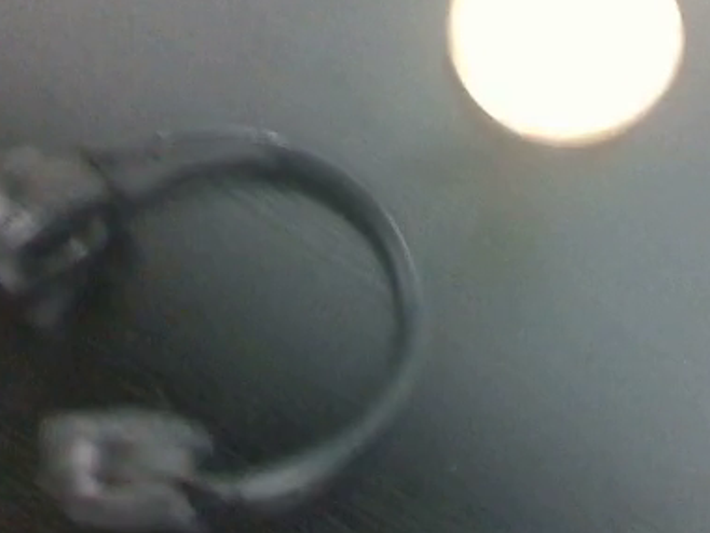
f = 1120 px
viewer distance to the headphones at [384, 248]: 43.5 cm.
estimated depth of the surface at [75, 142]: 43.7 cm.
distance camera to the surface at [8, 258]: 38.8 cm.
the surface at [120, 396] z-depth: 39.9 cm.
